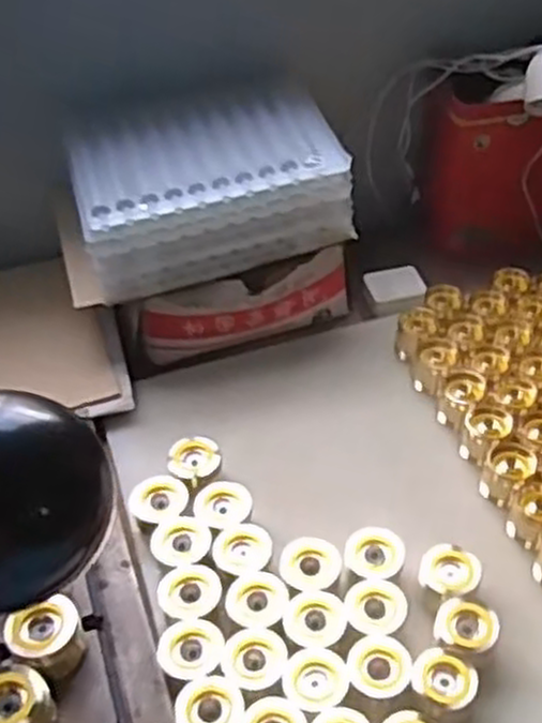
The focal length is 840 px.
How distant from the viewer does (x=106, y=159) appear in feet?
2.35

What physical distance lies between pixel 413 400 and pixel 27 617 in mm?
386

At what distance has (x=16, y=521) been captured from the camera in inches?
5.41

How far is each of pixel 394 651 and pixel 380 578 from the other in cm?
5.6

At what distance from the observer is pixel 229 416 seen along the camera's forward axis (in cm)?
75.0

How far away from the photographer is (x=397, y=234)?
88.1 cm

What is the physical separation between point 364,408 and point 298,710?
0.963ft

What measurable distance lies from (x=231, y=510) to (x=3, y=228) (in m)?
0.34

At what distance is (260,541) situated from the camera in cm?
61.1

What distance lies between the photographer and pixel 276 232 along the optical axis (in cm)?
71.8

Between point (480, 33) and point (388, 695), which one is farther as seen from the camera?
point (480, 33)

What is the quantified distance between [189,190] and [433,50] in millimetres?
302

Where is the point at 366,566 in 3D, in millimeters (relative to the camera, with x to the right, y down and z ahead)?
(68, 145, 594)

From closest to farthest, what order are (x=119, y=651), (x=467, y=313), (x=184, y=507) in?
(x=119, y=651) → (x=184, y=507) → (x=467, y=313)

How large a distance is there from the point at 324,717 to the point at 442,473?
23.8cm

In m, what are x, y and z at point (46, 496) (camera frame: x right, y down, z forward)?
(-0.036, 0.022, 0.138)

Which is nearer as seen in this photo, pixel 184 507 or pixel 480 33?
pixel 184 507

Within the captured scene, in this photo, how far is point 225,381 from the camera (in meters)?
0.78

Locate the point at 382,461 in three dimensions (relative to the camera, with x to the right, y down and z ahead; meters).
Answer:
(0.094, 0.083, 0.697)

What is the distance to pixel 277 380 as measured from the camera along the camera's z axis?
2.565 ft

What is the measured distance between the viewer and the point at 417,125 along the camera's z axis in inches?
32.96

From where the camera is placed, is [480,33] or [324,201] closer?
[324,201]

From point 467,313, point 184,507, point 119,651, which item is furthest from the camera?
point 467,313
